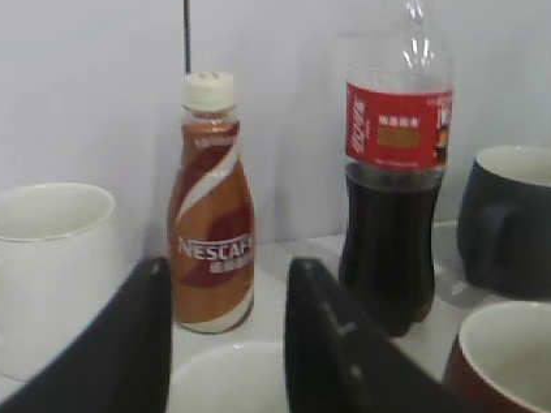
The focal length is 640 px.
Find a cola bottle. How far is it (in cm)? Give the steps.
Pixel: (399, 86)
Edges: (347, 136), (447, 140)
Span in pixels = √((447 - 347)² + (140 - 136)²) = 100 px
Real span ≈ 5.6 cm
Distance from the camera = focal length · real span / span in pixels = 640 · 5.6 / 100 = 35.8 cm
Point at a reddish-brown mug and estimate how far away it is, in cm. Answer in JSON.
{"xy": [543, 366], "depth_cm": 29.4}
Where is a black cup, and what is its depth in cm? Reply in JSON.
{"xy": [529, 194], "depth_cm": 42.7}
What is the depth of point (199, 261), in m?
0.390
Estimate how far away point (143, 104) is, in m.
0.469
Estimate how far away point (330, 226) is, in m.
0.539
